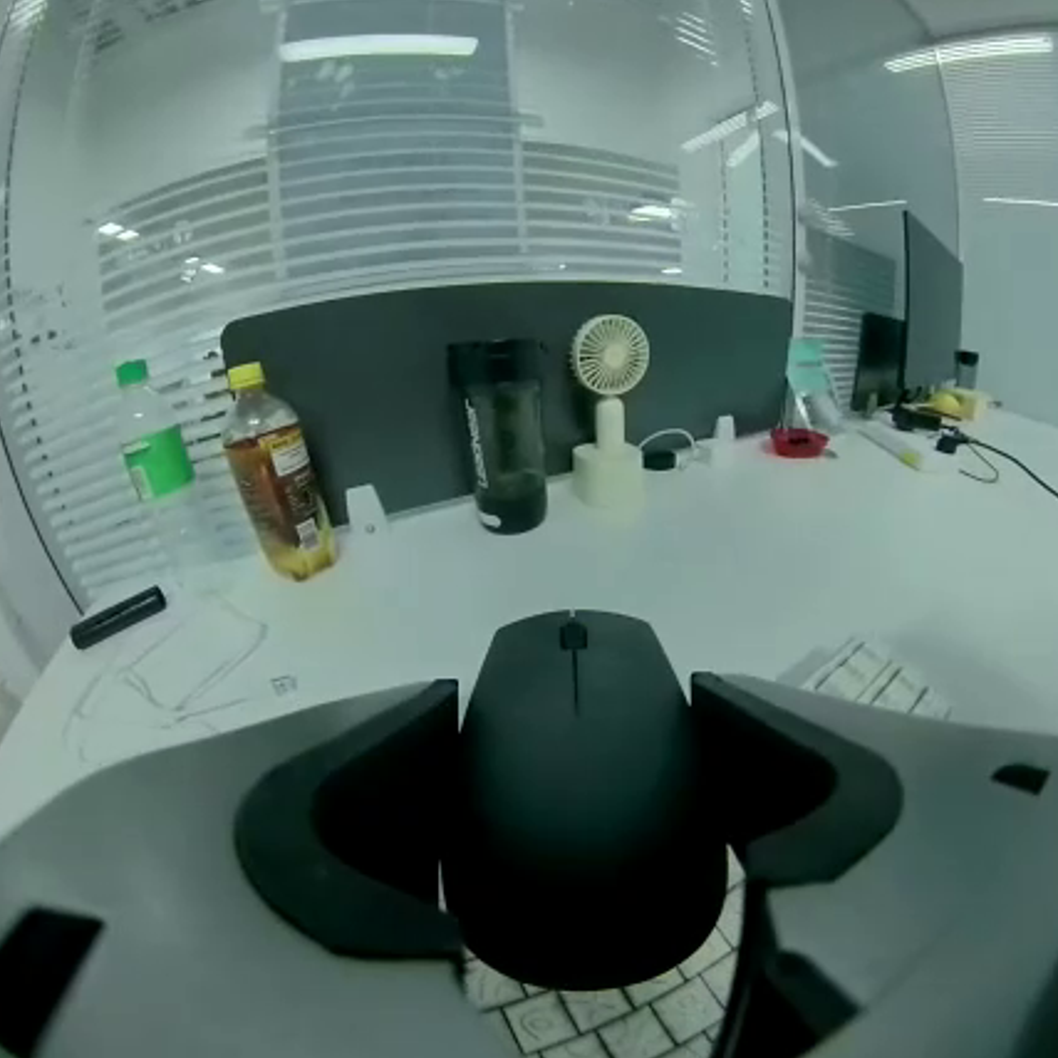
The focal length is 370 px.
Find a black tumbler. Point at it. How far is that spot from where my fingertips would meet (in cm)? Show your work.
Where the fingertips would meet: pixel (599, 673), depth ≈ 11.0 cm
Black tumbler: pixel (491, 372), depth ≈ 31.4 cm
Ahead = object depth − fingertip depth = 31.4 − 11.0 = 20.4 cm
Right of the fingertips ≈ -8.0 cm
Down from the fingertips ≈ -16.7 cm
Total distance = √(ahead² + right² + down²) = √(20.4² + (-8.0)² + (-16.7)²) = 27.6 cm
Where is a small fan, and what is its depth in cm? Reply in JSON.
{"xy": [608, 348], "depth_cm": 38.9}
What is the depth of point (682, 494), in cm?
45.5
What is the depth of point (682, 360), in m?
0.496
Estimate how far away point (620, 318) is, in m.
0.379
